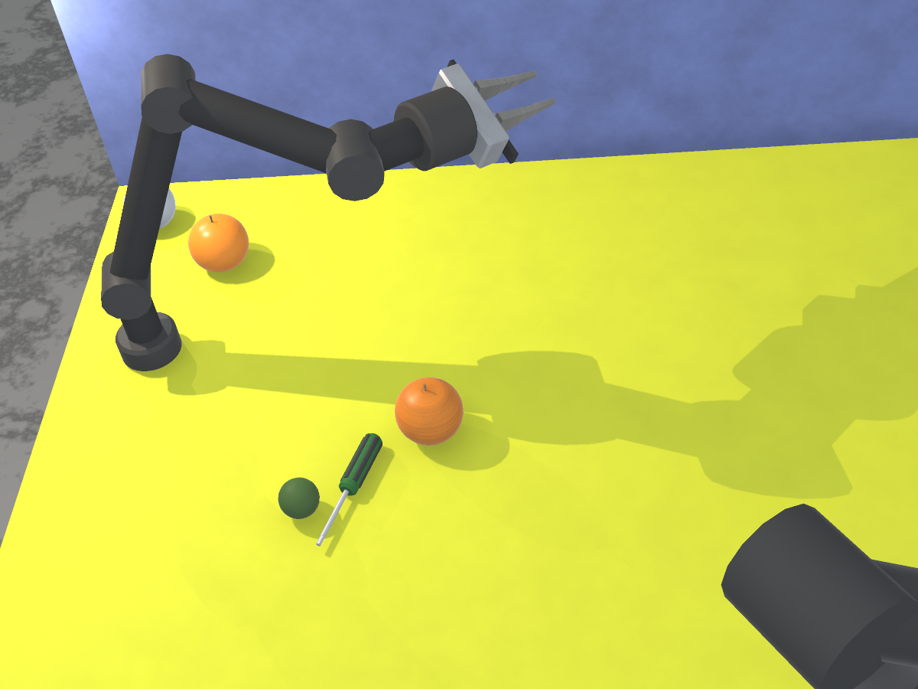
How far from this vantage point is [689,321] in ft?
4.790

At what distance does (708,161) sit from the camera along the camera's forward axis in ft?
5.438

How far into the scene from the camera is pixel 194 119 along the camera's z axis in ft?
4.093

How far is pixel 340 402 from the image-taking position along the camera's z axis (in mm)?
1425

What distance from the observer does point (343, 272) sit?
157.4 cm

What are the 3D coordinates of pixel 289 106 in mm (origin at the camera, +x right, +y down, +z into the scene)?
(-224, -315, 1668)

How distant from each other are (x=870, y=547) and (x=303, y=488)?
566 millimetres

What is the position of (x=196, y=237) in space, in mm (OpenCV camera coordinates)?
(-324, -131, 1554)

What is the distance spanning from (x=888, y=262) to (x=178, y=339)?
84.7 centimetres

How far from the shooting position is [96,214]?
2.991 meters

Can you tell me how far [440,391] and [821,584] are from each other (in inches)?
26.13

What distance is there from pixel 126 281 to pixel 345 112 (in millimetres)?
426

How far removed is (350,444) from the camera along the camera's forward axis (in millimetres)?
1381

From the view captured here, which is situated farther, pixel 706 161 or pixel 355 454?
pixel 706 161

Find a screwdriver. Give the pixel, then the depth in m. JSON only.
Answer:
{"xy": [355, 475], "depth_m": 1.324}

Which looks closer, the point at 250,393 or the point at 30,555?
the point at 30,555

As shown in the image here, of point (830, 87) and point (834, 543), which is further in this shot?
point (830, 87)

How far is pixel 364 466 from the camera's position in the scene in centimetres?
133.5
